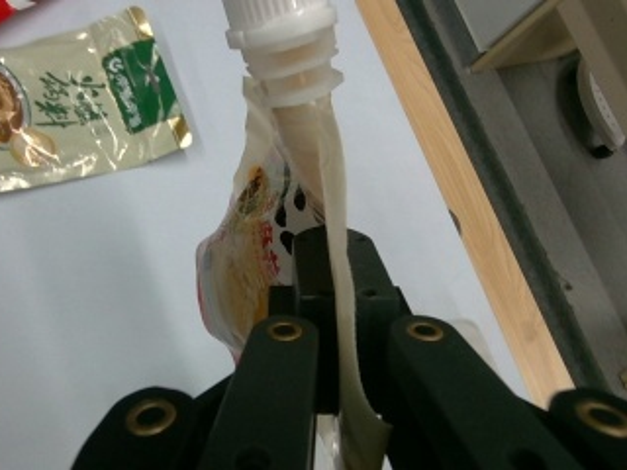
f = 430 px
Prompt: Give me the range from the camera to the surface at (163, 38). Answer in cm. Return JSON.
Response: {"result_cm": 38.3}

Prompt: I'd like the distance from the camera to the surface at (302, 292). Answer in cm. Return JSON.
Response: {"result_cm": 8.2}

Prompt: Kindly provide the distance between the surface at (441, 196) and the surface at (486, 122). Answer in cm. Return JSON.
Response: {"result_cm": 118.7}

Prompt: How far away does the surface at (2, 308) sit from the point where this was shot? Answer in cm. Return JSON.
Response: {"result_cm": 27.5}

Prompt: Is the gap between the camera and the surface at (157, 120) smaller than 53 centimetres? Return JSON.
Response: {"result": true}

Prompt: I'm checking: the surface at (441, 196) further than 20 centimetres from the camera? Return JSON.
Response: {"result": true}

